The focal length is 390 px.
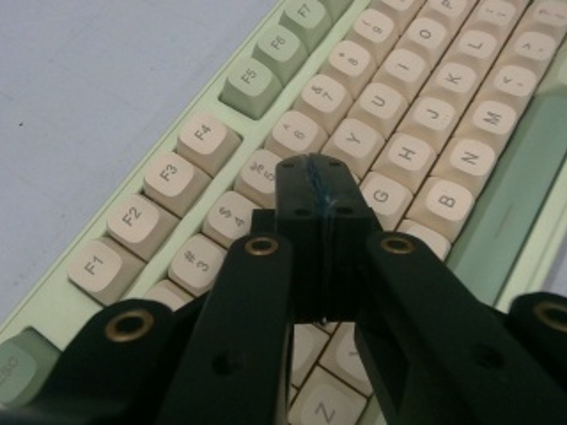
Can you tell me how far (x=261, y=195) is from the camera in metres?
0.130

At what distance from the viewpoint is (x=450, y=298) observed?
63 millimetres

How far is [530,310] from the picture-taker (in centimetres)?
6.2

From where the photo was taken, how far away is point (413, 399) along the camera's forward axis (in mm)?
60

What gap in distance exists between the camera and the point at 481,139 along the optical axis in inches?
5.32

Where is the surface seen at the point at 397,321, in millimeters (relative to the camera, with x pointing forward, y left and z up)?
(64, -19, -18)

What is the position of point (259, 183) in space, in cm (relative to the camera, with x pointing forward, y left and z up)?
(13.0, 0.8, 1.0)

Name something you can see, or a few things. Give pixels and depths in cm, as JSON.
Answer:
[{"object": "keyboard", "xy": [479, 98], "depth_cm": 14.3}]

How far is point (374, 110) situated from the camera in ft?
0.460

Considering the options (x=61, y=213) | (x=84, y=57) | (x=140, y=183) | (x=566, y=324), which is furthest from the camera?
(x=84, y=57)

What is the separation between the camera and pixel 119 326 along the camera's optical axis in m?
0.063

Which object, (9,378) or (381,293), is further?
(9,378)

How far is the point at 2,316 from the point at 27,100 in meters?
0.114

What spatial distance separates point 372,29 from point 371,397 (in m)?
0.133

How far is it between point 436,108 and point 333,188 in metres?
0.069

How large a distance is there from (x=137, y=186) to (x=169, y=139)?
0.021 m

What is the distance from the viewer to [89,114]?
19.6 cm

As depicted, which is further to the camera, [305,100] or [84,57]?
[84,57]
